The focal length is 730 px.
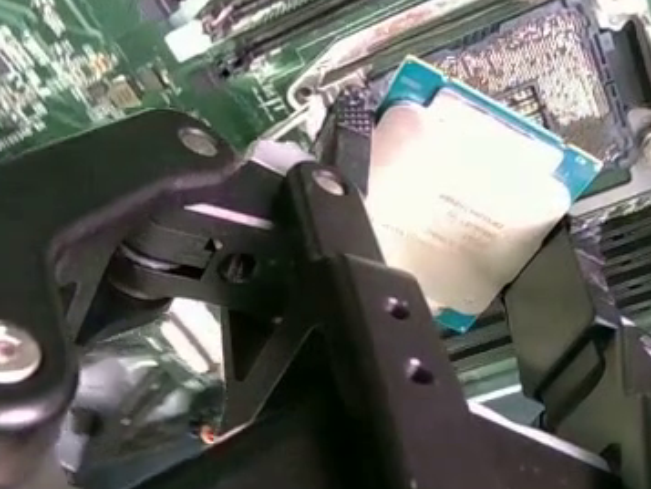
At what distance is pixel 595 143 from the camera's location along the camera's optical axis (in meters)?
0.191

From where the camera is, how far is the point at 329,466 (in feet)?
0.231

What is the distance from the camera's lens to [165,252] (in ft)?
0.337

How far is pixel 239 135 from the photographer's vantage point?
0.206 meters

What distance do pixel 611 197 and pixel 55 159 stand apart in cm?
16.2

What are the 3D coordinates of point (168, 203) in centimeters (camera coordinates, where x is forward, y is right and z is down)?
(9.6, -2.0, -0.5)

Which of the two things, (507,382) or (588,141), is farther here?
(507,382)

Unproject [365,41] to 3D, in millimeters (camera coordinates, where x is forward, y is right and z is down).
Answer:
(184, 10, -52)

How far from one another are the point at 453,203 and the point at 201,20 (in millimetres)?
76

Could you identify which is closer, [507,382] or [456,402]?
[456,402]

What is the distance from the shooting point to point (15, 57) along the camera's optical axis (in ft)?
0.657

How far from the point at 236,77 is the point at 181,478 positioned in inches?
5.75

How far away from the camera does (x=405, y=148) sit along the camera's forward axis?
0.139 meters

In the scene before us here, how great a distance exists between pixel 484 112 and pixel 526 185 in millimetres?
17

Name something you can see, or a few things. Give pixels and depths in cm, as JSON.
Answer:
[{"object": "cpu", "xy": [462, 199], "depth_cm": 14.4}]

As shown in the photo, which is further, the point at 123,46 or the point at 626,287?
the point at 626,287

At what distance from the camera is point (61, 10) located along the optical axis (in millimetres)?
191

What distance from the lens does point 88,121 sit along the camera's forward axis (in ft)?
0.687
